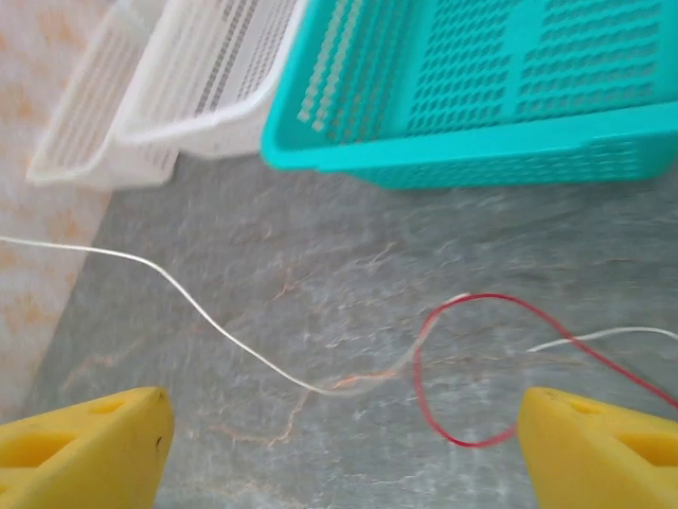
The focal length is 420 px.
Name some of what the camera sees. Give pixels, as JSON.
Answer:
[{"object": "red cable", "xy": [417, 373]}]

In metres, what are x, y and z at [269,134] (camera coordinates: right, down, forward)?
(-0.050, -0.079, 0.280)

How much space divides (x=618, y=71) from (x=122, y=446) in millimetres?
325

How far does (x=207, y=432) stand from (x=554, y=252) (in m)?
0.314

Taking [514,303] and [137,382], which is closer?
[514,303]

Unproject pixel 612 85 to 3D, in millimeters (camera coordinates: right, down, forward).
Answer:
(173, -106, 263)

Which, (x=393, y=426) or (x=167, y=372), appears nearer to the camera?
(x=393, y=426)

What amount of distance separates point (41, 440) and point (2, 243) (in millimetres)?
688

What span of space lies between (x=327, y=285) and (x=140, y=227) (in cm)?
35.6

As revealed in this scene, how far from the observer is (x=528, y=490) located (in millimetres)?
216

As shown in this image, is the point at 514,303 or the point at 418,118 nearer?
the point at 514,303

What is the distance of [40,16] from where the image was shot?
0.625 meters

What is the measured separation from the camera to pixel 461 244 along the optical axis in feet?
0.945

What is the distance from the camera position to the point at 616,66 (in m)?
0.266

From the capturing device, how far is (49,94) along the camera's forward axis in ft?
2.086

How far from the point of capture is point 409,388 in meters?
0.272

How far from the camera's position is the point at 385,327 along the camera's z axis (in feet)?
0.981

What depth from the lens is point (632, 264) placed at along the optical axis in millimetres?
225
